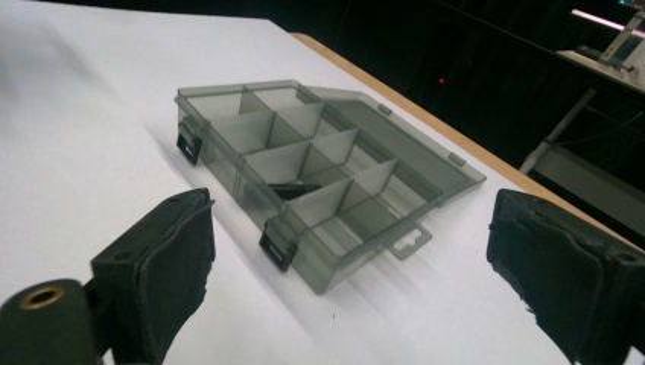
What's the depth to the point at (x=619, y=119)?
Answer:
133.6 centimetres
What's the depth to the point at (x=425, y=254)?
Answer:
26.8 centimetres
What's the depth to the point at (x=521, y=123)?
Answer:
171.5 centimetres
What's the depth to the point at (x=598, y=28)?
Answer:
145.5 centimetres
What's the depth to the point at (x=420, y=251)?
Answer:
26.8 centimetres
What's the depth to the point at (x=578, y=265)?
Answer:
6.5 centimetres
